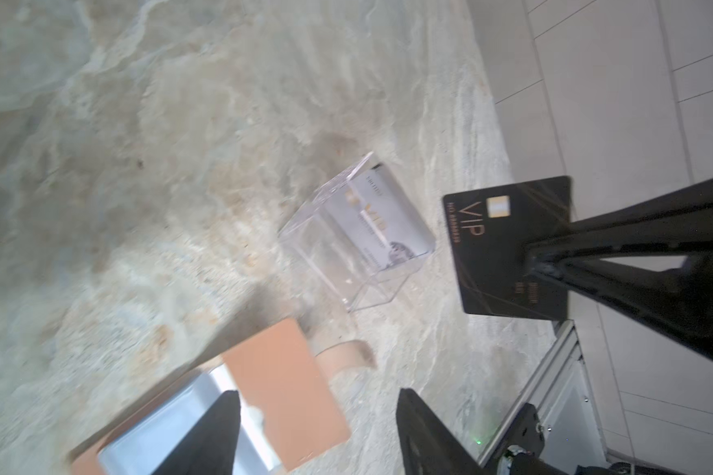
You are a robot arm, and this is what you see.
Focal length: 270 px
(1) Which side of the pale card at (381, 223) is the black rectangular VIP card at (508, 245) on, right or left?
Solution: right
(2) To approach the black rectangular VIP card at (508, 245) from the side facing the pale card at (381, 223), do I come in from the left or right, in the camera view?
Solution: left
